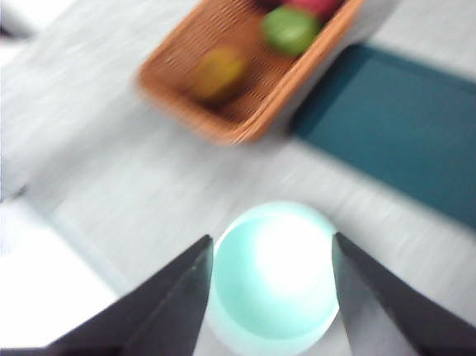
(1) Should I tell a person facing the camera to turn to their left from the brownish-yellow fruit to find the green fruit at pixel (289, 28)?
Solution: yes
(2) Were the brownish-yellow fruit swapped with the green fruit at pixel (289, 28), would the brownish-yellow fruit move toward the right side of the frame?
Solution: yes
